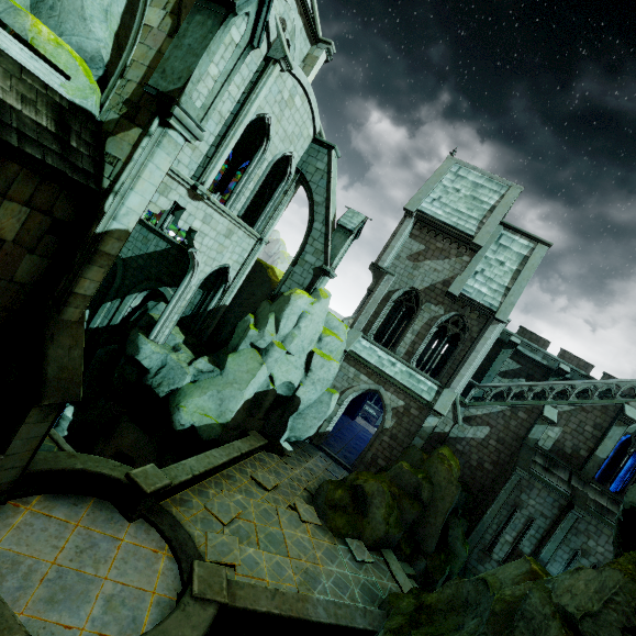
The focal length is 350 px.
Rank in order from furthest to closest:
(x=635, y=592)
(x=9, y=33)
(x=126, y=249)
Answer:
(x=126, y=249), (x=9, y=33), (x=635, y=592)

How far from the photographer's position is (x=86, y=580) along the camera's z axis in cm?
775

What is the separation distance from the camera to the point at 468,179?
23.8 metres

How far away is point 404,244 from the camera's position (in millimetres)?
23038

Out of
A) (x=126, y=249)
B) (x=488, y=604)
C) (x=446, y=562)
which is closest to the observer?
(x=488, y=604)

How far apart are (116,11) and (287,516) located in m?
16.1

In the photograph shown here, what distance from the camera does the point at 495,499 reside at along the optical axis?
18.6 meters

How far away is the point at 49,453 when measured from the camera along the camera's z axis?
9.37 metres

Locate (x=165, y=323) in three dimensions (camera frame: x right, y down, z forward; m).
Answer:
(-7.49, 0.29, 17.59)

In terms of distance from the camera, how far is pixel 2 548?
747 centimetres

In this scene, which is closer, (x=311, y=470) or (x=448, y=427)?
(x=311, y=470)

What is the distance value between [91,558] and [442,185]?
25.3 metres

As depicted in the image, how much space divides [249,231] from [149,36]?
11.0 metres

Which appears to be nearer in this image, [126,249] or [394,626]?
[394,626]

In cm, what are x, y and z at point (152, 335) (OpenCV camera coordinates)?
(-813, 89, 1758)

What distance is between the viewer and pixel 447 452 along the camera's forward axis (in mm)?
19068

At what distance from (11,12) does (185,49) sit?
3.13 metres

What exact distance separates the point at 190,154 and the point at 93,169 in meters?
7.08

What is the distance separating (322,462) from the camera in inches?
802

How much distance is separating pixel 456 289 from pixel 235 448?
15341 millimetres

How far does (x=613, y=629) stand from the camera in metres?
5.44

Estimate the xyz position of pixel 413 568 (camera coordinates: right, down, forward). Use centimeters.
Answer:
(434, 1136, 1550)

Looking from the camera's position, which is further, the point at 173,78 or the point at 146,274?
the point at 146,274
